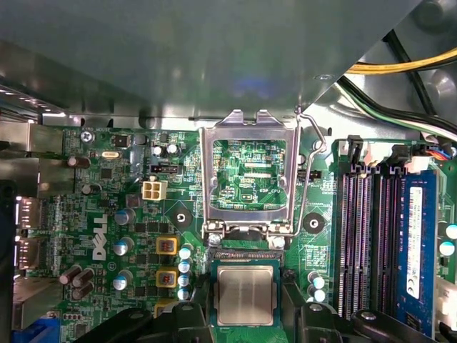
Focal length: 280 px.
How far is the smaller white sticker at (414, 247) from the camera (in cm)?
13.6
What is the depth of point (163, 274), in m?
0.153
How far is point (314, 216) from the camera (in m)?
0.159
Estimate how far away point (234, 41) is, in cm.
7.1
